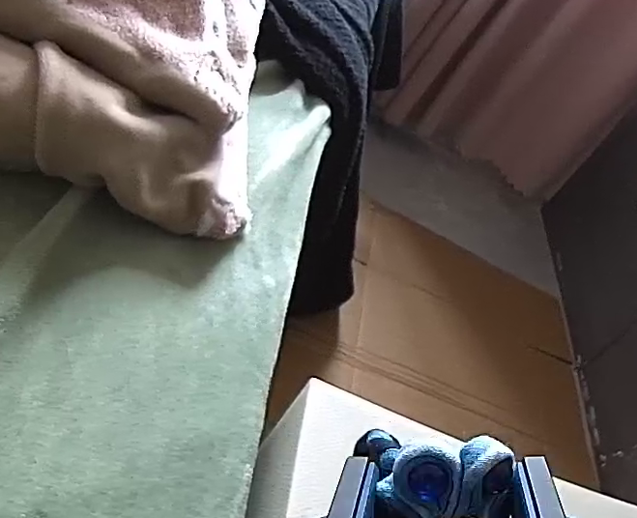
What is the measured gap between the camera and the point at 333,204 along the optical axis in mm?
701

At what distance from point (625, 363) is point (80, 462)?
1.126 metres

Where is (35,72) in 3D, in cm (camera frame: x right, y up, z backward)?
(-15.5, 10.0, -28.3)

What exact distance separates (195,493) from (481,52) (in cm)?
136.6

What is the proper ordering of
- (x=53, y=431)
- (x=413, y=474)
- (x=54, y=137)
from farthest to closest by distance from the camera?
1. (x=54, y=137)
2. (x=53, y=431)
3. (x=413, y=474)

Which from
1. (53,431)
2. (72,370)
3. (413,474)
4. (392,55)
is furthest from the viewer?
(392,55)

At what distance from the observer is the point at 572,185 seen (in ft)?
5.238

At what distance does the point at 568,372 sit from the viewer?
1200 millimetres

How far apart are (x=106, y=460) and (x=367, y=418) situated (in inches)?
5.77

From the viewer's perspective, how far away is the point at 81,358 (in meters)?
0.266

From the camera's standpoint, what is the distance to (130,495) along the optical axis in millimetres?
230

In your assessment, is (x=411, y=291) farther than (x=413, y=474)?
Yes

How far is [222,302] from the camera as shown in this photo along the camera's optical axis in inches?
13.35

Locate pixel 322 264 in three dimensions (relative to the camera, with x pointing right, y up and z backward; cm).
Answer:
(0.5, -0.7, -83.3)

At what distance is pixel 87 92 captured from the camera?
29.7cm

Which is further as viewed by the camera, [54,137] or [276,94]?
[276,94]

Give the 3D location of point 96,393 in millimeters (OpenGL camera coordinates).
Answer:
(-105, -58, -257)

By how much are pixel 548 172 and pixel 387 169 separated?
0.485 meters

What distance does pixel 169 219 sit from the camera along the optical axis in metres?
0.340

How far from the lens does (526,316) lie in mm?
1282

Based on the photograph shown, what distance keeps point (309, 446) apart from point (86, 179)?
18.7 centimetres

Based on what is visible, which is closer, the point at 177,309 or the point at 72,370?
the point at 72,370

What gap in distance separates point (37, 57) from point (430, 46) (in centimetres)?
124.3
